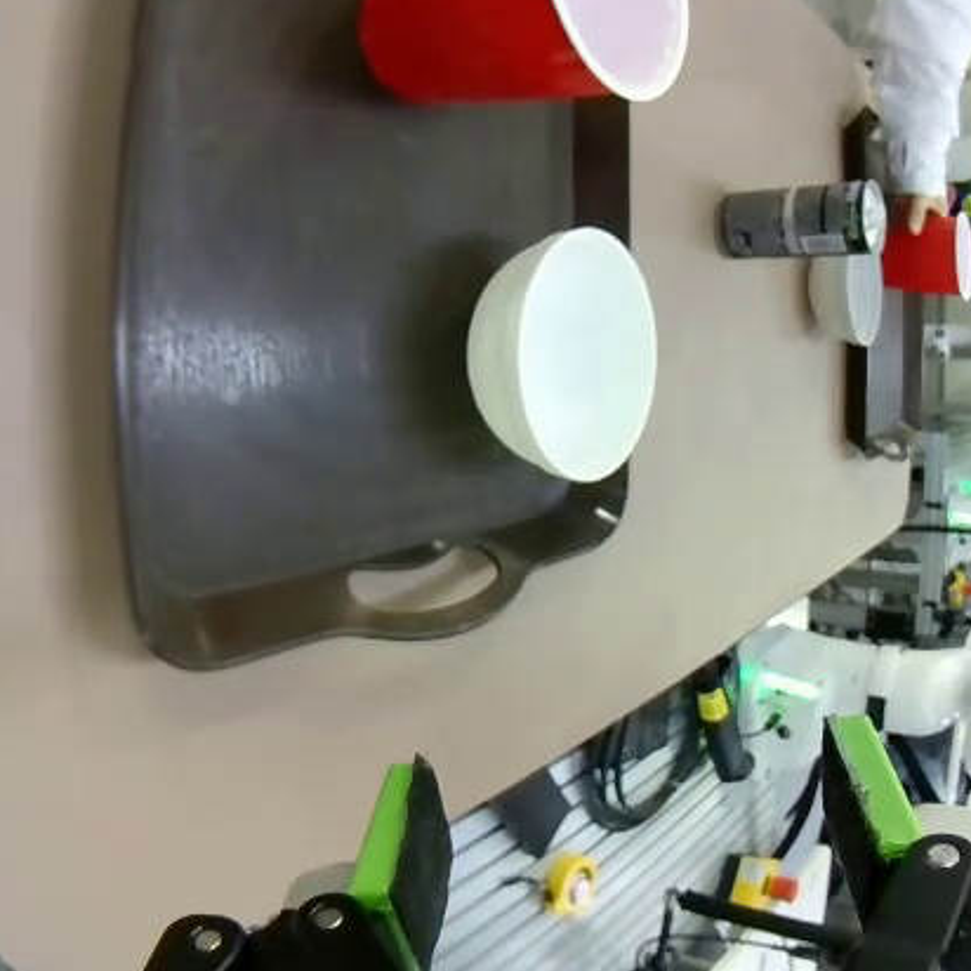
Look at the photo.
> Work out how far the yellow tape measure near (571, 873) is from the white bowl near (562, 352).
577 mm
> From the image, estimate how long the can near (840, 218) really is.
119 mm
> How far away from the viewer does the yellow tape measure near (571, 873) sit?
729 mm
